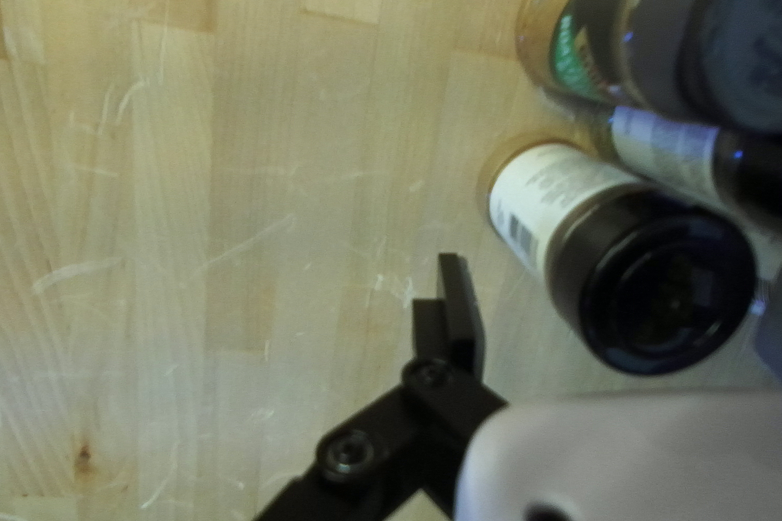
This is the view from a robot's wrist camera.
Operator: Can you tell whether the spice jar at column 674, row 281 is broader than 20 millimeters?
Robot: Yes.
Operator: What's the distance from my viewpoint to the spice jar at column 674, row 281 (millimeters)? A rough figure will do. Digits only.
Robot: 129
